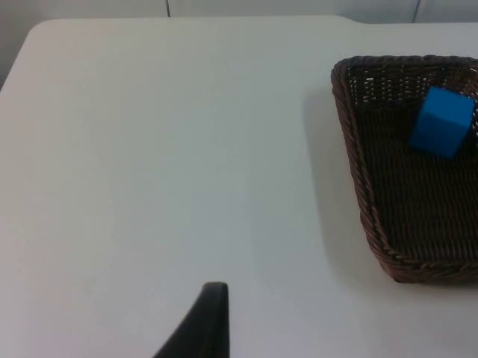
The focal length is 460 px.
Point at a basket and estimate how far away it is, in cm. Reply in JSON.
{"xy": [351, 148], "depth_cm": 45.5}
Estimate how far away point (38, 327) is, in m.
0.408
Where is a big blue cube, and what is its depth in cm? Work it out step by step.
Location: (441, 123)
Endpoints: (432, 153), (453, 92)
Span in the image = sqrt((453 - 432)**2 + (153 - 92)**2) = 65 px
Actual span ~ 7.0 cm
Distance from the camera = focal length * actual span / span in the image = 460 * 7.0 / 65 = 49.5 cm
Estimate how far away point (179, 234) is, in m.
0.471
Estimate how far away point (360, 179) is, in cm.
42.8
